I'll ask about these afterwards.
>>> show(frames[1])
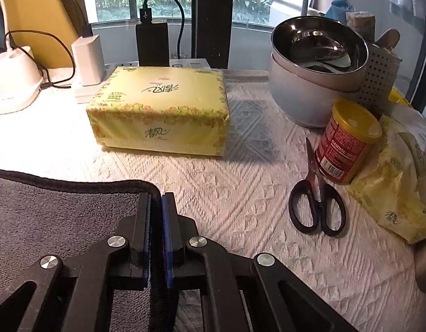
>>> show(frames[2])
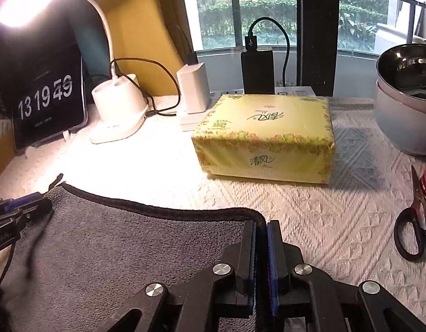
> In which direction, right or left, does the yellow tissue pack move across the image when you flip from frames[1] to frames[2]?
right
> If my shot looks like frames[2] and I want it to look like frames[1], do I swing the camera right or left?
right
